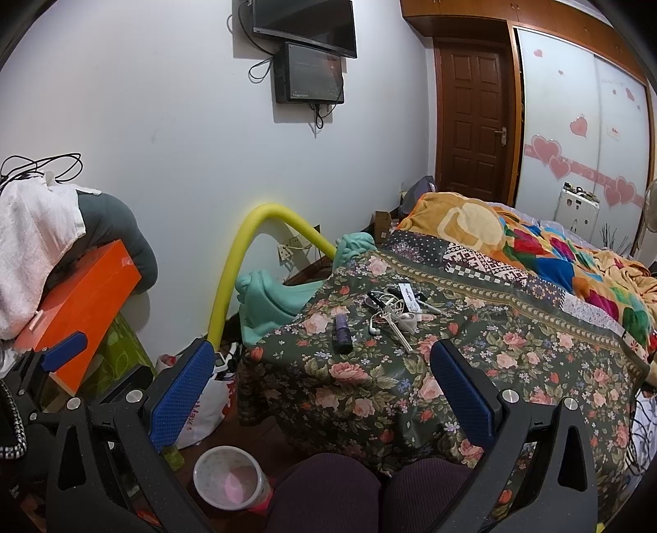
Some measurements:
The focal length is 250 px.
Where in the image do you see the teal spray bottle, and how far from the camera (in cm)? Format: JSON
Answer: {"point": null, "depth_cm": null}
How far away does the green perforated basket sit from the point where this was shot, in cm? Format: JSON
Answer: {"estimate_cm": null}
Of pixel (391, 102) and pixel (387, 269), which sits deeper in the scene? Format: JSON
Answer: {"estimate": "pixel (391, 102)"}
Quick one: depth of pixel (267, 340), in cm? Format: JSON
Answer: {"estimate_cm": 46.0}
Point to a floral cloth. Format: JSON
Answer: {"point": [513, 356]}
